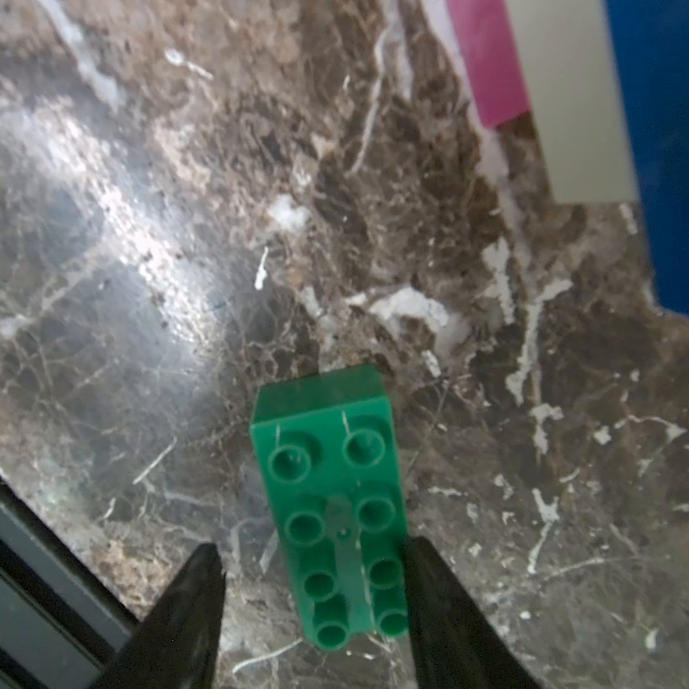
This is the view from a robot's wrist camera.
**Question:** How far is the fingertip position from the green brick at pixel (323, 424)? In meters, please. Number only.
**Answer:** 0.036

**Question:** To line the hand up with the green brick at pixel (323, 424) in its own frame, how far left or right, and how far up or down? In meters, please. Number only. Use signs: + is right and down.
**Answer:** (0.002, -0.036)

